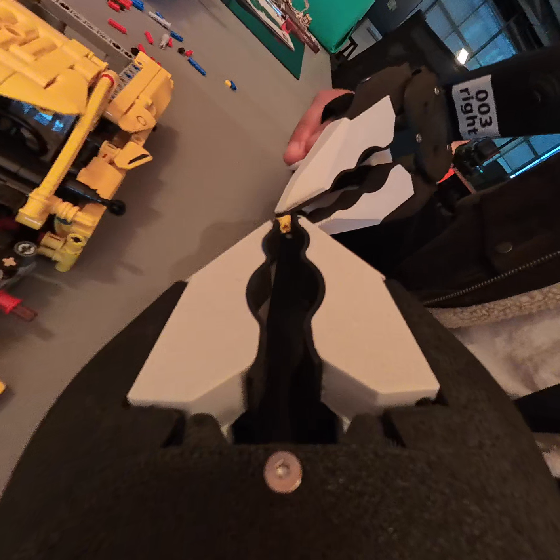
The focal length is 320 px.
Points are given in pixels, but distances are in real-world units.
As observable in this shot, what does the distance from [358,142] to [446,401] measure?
143mm

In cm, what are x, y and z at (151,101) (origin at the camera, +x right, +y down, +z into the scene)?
(-8.2, -11.5, 19.6)

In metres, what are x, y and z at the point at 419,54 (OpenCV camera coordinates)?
(0.507, -0.825, 1.060)

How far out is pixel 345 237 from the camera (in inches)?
13.93

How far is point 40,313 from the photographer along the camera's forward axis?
149 mm

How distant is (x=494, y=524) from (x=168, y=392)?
0.06 metres

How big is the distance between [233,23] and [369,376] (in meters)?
0.67

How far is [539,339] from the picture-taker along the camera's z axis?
23.9cm

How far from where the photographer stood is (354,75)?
1.14m

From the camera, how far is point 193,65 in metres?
0.35

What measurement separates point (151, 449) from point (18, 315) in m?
0.11

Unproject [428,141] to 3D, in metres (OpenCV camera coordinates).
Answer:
(0.100, -0.094, 0.202)

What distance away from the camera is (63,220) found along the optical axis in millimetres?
144

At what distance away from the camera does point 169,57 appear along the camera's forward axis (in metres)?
0.33

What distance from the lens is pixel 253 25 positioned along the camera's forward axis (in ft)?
2.00

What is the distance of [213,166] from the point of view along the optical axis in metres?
0.29
